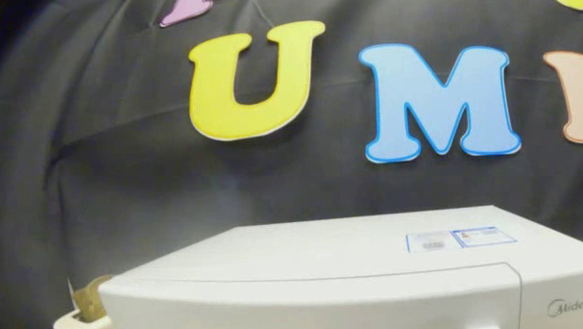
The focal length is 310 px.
The camera's distance to the spot at 469,86 comes out to 23.8in.
The estimated depth of the spot at 508,168 from the camera is 21.9in.
The spot at 345,159 is at a depth of 25.2in.
Between the spot at 433,242 and the spot at 548,67, the nearer to the camera turns out to be the spot at 433,242.
The nearer to the camera, of the spot at 304,278 and the spot at 543,168, is the spot at 304,278.
